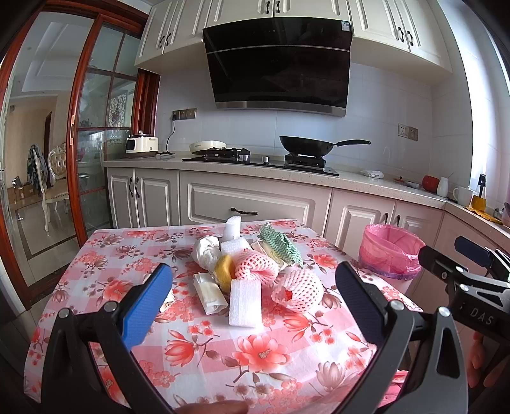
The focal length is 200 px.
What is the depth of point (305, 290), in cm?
30.9
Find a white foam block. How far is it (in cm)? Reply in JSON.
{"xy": [245, 314], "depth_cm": 28.3}
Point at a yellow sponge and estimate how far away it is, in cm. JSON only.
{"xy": [225, 267], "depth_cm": 35.4}
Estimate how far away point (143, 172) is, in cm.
103.6
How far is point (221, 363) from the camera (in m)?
0.215
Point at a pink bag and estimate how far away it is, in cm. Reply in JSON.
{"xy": [388, 249], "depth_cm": 42.9}
